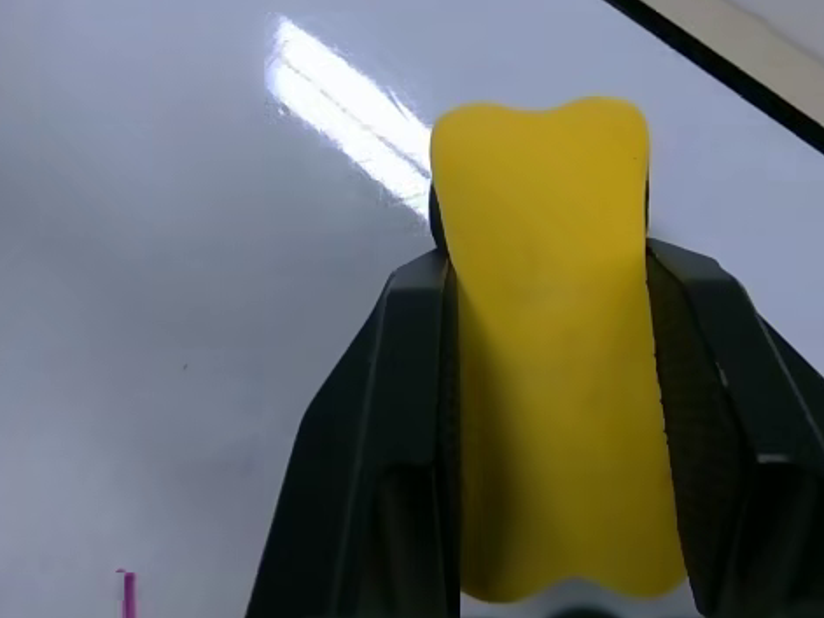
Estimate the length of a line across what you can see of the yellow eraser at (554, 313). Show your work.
Real size ~ 6.1 cm
Edge pixels: (541, 111), (573, 578)
Size in the image = sqrt((573 - 541)**2 + (578 - 111)**2) = 468 px
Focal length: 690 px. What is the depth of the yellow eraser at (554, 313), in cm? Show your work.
Distance from the camera = focal length * real size / size in the image = 690 * 6.1 / 468 = 9.0 cm
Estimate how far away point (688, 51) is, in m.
0.139
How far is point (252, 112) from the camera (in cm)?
13.7
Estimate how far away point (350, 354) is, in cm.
7.3
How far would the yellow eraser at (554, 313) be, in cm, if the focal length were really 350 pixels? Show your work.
Distance from the camera = focal length * real size / size in the image = 350 * 6.1 / 468 = 4.6 cm
